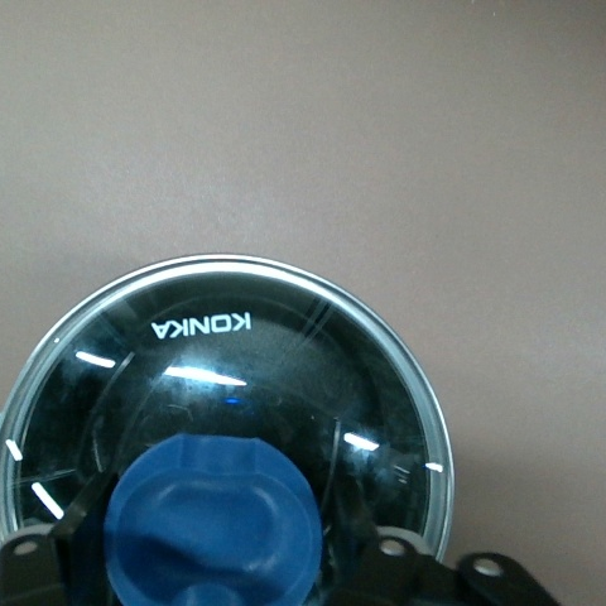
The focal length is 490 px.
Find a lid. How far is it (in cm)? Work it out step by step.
Position in the image: (206, 346)
Endpoints: (11, 396), (439, 409)
Span in the image = √((439 - 11)² + (409 - 396)²) = 428 px
True span ≈ 16.1 cm
Depth = focal length · true span / span in the image = 490 · 16.1 / 428 = 18.4 cm
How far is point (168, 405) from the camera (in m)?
0.177
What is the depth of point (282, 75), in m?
0.275
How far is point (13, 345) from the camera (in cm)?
26.9
